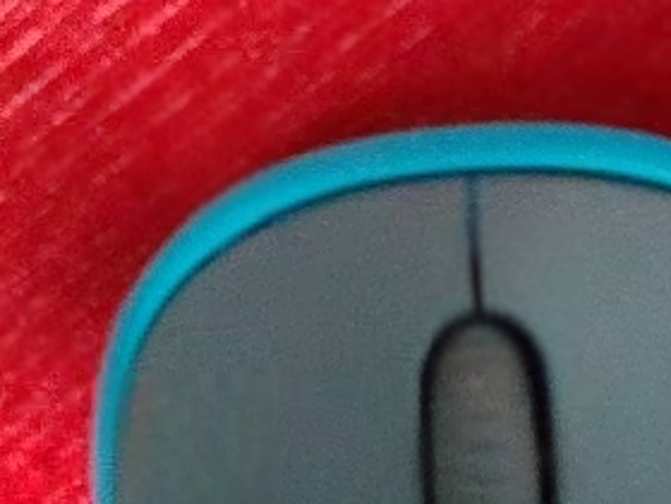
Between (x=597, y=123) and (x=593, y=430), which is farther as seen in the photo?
(x=597, y=123)

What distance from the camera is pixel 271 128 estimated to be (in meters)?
0.118

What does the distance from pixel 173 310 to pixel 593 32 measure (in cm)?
4.0

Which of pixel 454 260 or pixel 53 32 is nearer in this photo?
pixel 454 260

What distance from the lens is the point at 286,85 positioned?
11.6 cm

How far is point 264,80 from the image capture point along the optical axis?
0.116 metres

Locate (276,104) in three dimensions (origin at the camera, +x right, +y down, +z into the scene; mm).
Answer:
(-5, -12, 117)

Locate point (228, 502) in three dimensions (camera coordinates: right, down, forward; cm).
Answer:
(-0.7, 1.7, 9.7)

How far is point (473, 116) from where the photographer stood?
115 mm

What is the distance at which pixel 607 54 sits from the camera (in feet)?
0.371

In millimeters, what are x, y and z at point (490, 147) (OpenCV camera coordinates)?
(10, -7, 97)

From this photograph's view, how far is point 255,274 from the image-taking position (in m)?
0.097

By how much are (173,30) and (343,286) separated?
0.100 ft

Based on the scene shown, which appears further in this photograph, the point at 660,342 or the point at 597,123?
the point at 597,123

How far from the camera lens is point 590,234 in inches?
3.72

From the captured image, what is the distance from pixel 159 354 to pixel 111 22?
3.0 cm

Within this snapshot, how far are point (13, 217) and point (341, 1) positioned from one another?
0.033 metres

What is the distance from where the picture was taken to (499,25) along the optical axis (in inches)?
4.45

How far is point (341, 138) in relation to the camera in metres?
0.117

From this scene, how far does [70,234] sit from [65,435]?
0.062 feet
